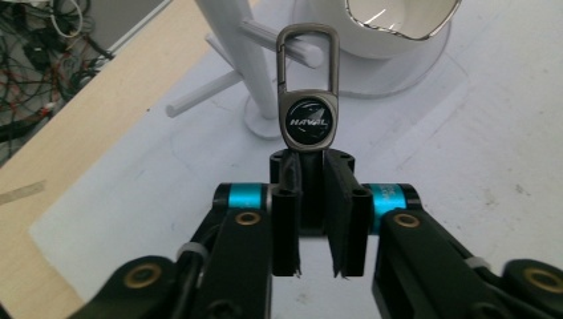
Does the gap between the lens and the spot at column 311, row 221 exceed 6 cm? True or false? true
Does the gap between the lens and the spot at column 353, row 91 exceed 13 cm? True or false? true
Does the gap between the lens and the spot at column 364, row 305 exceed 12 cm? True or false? true
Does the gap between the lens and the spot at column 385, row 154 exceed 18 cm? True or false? true
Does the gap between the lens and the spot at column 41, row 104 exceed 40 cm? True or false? true
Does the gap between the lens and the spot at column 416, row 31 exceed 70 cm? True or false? false
